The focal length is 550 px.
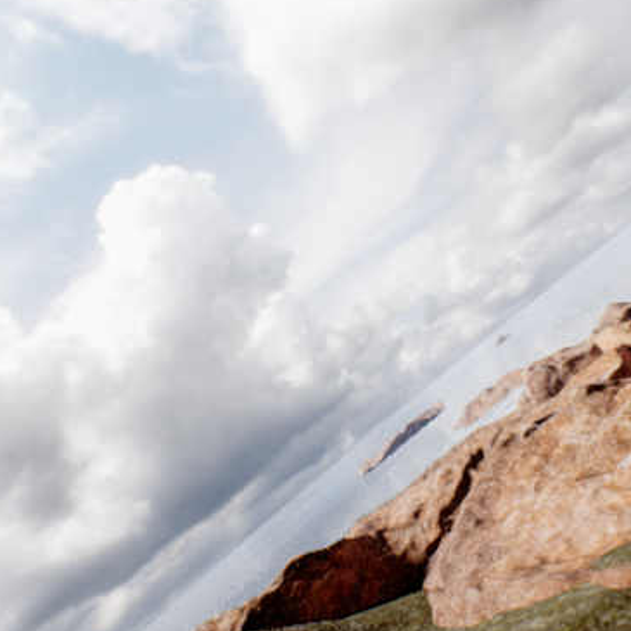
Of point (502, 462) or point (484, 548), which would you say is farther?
point (502, 462)

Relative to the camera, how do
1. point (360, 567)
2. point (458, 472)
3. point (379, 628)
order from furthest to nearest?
1. point (458, 472)
2. point (360, 567)
3. point (379, 628)

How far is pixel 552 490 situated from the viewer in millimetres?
40427

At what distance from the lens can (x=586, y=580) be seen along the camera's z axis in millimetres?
26394

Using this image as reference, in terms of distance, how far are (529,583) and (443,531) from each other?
34.0 meters

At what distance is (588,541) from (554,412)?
35.1 meters

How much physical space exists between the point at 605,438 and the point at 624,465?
19.9 feet

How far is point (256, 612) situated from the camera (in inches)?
1951

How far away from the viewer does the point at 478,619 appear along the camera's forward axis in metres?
31.2

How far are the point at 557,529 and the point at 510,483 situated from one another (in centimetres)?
1694

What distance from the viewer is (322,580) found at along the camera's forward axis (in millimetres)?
54547

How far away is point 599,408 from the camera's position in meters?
53.0

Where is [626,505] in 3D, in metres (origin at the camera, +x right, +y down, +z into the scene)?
(18.46, 11.22, 31.80)

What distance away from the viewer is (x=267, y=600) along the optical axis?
50.7 meters

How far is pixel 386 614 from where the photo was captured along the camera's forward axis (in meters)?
41.9

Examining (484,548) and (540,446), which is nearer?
(484,548)

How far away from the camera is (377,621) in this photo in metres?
41.0

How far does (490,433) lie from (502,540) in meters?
40.3

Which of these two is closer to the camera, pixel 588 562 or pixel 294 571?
pixel 588 562

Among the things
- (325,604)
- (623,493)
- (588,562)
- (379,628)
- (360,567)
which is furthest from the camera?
(360,567)

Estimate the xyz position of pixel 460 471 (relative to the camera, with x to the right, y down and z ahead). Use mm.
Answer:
(19254, 20272, 71738)

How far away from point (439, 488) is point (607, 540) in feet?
142

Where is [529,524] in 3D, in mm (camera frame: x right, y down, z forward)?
(15165, 14635, 38309)
